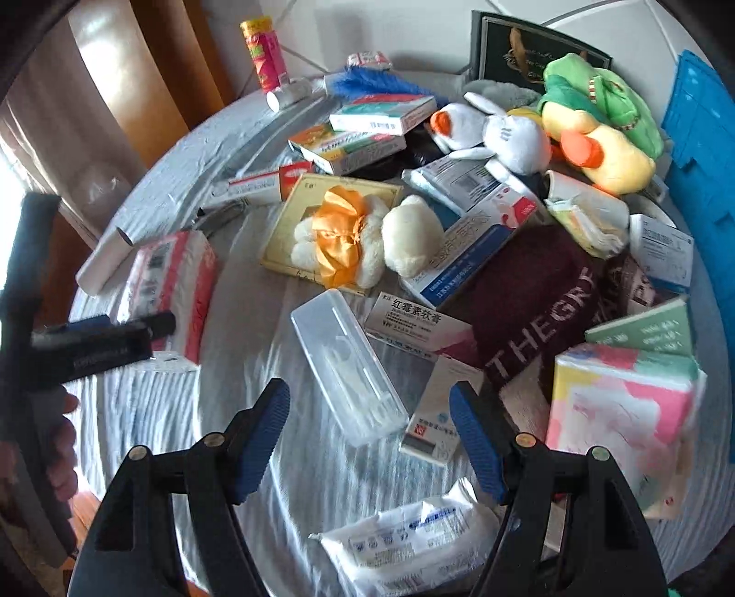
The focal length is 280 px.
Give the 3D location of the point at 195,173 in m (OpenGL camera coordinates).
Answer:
(-0.268, 0.214, -0.342)

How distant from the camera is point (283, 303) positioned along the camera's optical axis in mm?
216

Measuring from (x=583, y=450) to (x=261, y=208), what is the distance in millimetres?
327

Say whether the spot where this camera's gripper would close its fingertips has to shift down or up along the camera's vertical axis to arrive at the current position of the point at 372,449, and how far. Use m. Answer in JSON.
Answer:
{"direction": "down", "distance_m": 0.052}

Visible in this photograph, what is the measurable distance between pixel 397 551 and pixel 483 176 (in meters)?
0.311

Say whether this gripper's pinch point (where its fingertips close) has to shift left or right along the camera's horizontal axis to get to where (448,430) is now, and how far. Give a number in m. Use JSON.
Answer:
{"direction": "right", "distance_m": 0.043}

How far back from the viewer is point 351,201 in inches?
7.60

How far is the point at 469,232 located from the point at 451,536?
0.204 meters

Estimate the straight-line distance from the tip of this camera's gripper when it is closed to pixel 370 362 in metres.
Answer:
0.013

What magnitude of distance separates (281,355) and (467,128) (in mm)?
251

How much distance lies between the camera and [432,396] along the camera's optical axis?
149mm

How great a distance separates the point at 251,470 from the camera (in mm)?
70

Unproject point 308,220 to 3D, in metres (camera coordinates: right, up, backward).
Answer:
(-0.045, 0.069, -0.206)

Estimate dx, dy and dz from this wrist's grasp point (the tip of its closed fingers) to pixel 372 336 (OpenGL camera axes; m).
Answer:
(0.002, 0.019, -0.060)

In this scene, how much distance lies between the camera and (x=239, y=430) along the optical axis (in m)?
0.076

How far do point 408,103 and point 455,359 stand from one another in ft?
0.834

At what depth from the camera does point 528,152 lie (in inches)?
7.79

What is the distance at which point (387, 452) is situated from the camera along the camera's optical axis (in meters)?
0.163

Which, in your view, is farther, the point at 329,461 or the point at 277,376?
the point at 277,376

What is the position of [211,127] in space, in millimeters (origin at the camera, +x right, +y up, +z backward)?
(-326, 382, -430)

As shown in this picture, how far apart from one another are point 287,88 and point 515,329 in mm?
516

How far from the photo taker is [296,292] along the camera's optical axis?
219 mm

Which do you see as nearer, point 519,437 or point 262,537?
point 519,437

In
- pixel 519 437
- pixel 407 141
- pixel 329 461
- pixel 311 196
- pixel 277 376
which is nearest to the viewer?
pixel 519 437

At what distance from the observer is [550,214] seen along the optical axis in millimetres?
203

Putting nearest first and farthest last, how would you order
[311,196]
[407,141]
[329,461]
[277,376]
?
[329,461]
[277,376]
[311,196]
[407,141]

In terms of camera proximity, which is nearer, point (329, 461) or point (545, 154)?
point (329, 461)
